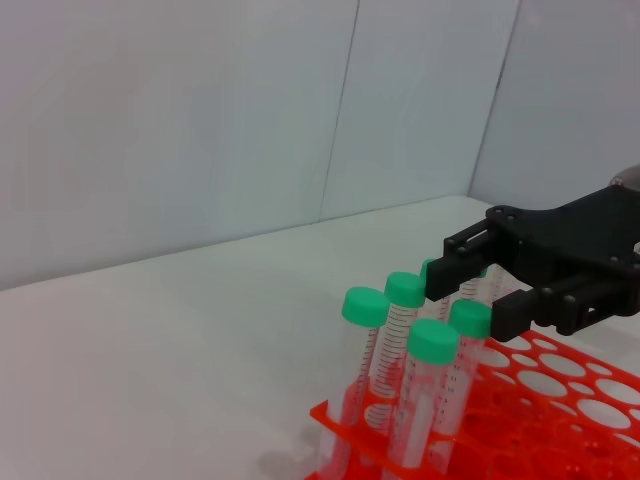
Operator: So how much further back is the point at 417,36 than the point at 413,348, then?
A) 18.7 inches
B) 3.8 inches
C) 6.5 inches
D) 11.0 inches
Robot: A
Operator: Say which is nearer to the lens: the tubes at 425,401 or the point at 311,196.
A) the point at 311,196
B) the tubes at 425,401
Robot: B
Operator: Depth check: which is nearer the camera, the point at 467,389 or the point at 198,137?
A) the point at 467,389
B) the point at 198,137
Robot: A
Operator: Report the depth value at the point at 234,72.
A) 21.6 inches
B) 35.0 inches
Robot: A
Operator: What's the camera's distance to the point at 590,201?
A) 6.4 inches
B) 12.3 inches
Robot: B
